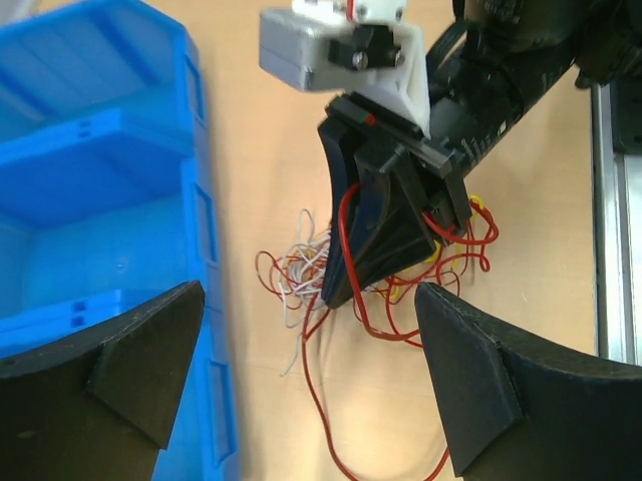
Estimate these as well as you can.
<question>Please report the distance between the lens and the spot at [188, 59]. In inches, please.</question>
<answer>15.8</answer>
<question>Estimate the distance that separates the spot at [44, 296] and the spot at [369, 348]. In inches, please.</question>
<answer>13.2</answer>
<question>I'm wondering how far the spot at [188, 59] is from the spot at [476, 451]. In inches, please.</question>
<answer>16.9</answer>
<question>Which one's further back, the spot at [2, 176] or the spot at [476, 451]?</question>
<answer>spot at [2, 176]</answer>
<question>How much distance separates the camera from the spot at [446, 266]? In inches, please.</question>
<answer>13.2</answer>
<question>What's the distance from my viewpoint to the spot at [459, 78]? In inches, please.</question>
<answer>8.1</answer>
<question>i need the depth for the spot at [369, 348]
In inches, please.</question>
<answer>12.9</answer>
